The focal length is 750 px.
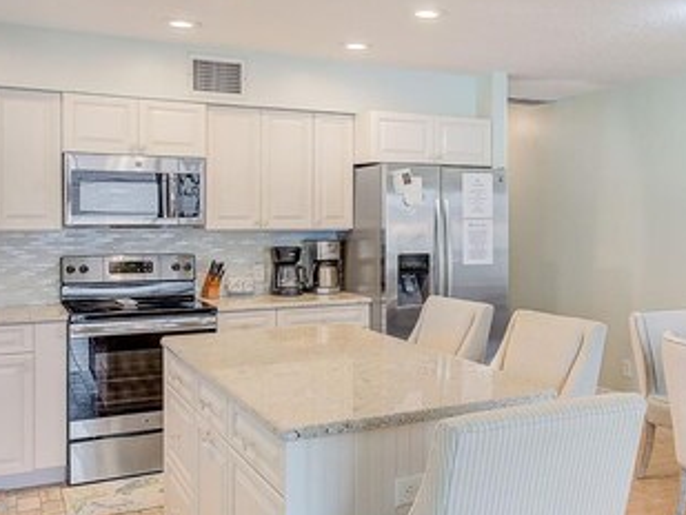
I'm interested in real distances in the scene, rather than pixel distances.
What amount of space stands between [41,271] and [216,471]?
262 centimetres

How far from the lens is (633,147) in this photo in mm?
5576

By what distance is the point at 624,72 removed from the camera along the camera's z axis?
5125mm

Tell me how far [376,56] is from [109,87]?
1618 mm

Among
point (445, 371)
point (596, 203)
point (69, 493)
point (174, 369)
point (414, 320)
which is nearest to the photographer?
point (445, 371)

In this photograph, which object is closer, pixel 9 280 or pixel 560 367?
pixel 560 367

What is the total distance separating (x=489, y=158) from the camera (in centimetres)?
530

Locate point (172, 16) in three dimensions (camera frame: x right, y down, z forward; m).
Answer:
(-0.87, -1.25, 4.01)

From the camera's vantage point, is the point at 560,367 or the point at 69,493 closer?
the point at 560,367

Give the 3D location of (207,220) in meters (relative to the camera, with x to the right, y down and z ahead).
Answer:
(-0.81, -0.23, 4.77)

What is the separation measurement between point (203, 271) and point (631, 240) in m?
3.18

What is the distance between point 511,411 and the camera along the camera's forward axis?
4.87ft

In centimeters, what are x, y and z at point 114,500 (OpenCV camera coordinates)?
(-113, 122, 401)

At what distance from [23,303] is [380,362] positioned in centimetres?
280

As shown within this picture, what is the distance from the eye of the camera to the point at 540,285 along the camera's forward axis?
6.64 m

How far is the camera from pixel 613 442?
61.9 inches

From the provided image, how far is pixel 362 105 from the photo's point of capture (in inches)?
203

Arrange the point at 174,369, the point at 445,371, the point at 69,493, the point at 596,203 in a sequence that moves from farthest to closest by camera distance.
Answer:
1. the point at 596,203
2. the point at 69,493
3. the point at 174,369
4. the point at 445,371

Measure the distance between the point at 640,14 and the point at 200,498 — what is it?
2996 mm

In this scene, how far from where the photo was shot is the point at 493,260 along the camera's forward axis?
203 inches

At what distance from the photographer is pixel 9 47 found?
433 centimetres

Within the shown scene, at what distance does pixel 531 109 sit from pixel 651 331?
3.19 meters
